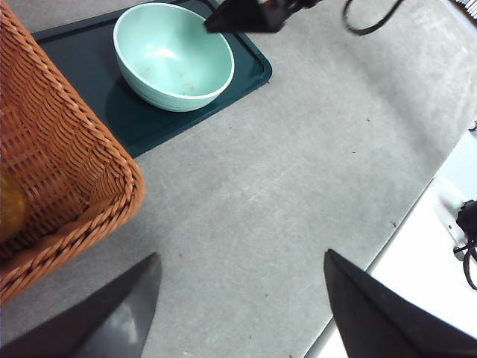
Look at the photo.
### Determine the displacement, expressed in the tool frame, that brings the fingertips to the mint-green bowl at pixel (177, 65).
8 cm to the left; 6 cm up; 31 cm forward.

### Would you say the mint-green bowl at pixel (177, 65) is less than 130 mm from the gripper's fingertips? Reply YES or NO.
NO.

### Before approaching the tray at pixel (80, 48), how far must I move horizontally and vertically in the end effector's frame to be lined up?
17 cm to the left; 8 cm up.

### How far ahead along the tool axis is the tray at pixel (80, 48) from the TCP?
28 cm.

